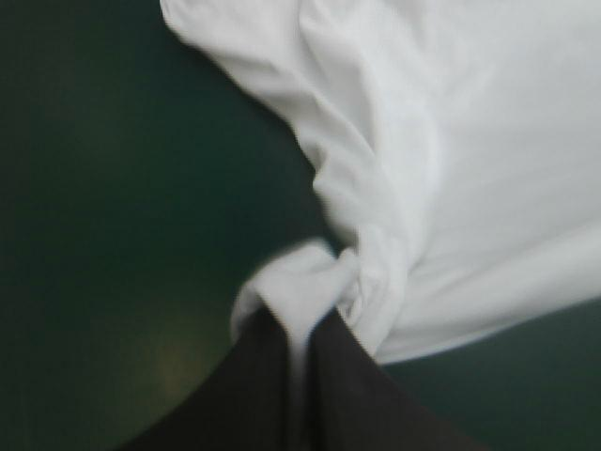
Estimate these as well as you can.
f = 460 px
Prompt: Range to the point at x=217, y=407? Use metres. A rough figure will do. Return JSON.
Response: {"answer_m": 0.07}

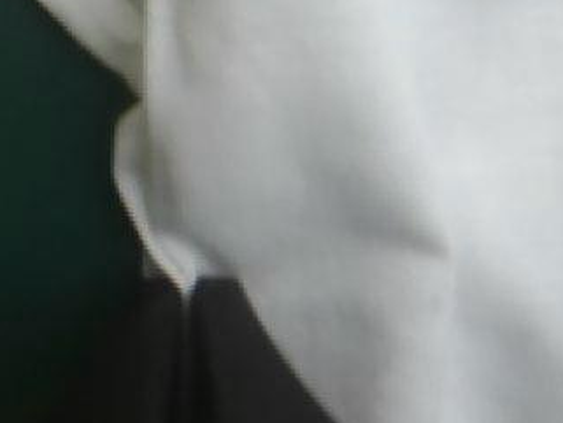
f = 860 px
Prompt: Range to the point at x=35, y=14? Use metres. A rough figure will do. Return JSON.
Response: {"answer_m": 0.11}

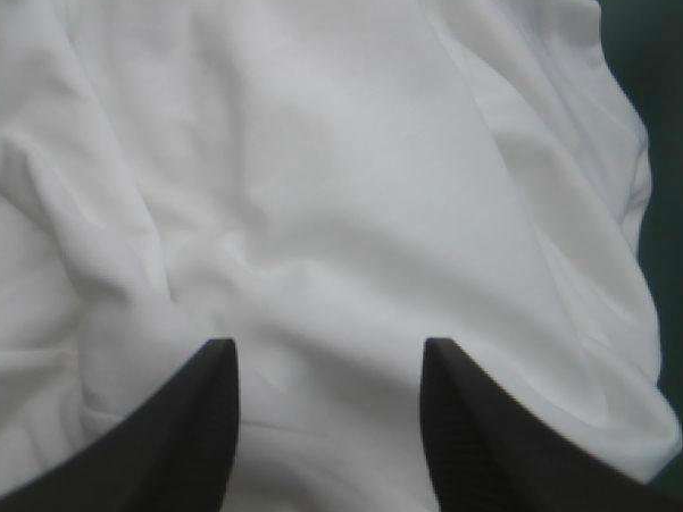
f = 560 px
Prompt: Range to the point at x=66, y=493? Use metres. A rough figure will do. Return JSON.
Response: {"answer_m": 0.07}

